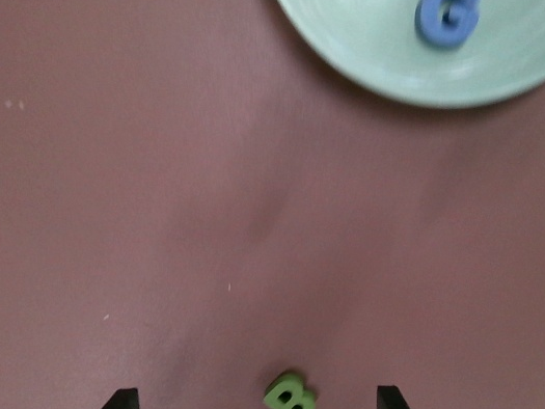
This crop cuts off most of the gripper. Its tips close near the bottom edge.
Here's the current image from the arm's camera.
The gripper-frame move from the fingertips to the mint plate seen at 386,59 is 64 mm right, 151 mm up and 59 mm forward.
